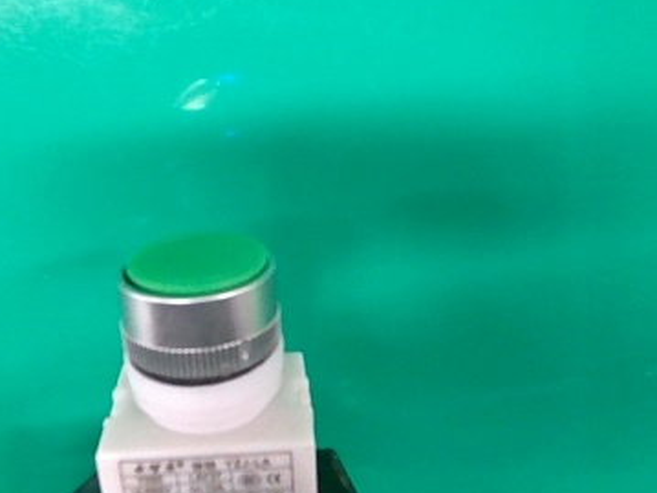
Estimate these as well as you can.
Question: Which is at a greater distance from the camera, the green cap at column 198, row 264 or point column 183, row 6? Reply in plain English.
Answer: Between the green cap at column 198, row 264 and point column 183, row 6, the one lying at greater depth is point column 183, row 6.

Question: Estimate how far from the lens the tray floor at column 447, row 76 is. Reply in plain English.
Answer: The image puts the tray floor at column 447, row 76 at a depth of 160 mm.

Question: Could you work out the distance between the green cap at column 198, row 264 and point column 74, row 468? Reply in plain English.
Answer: Measured point to point, the green cap at column 198, row 264 and point column 74, row 468 are 89 mm apart.

